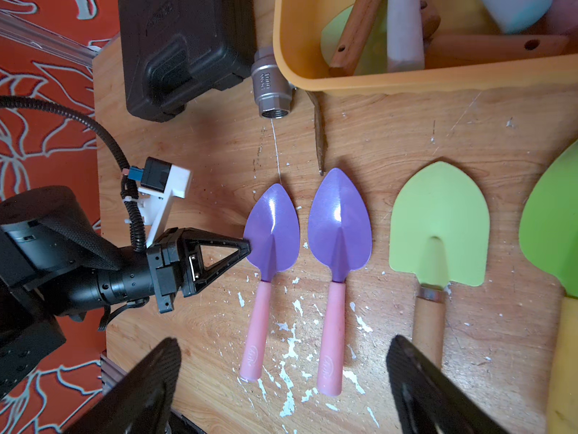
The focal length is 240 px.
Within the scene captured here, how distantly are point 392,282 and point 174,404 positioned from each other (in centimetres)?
47.6

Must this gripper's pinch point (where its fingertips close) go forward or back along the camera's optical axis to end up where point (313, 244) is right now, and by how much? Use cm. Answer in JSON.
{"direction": "forward", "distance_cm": 18.4}

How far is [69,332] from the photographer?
59.6cm

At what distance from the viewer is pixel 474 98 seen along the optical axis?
0.201 meters

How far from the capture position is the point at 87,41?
0.571 m

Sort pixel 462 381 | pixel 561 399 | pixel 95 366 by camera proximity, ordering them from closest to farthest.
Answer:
pixel 561 399 < pixel 462 381 < pixel 95 366

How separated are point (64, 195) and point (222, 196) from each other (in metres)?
0.178

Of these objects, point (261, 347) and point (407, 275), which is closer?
point (407, 275)

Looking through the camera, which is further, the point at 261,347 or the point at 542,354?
the point at 261,347

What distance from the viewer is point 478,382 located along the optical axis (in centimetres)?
21.0

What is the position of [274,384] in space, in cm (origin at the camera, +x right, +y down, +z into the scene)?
(-2.0, 20.9, 33.1)

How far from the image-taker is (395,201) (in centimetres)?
23.3

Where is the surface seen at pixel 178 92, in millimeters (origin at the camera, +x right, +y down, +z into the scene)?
(-157, -166, 339)

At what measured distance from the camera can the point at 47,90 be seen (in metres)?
0.556

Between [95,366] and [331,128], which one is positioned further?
[95,366]

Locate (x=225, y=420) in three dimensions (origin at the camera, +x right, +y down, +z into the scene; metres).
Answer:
(-0.101, 0.301, 0.389)

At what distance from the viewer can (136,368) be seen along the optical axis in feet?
0.253

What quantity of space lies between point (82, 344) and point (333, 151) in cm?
77.2

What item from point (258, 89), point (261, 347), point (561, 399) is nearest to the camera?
point (561, 399)

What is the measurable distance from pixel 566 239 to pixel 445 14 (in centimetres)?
18.7

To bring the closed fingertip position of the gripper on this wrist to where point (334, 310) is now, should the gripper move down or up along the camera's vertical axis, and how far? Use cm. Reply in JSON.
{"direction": "down", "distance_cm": 4.2}

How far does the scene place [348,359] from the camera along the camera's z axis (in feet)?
0.894

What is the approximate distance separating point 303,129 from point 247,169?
97 mm

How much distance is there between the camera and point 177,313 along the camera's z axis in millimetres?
445

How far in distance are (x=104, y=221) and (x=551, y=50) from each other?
77.0 centimetres

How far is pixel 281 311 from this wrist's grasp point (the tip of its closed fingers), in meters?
0.231

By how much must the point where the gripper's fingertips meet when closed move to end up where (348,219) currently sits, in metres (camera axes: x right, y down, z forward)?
(0.063, -0.047, 0.159)
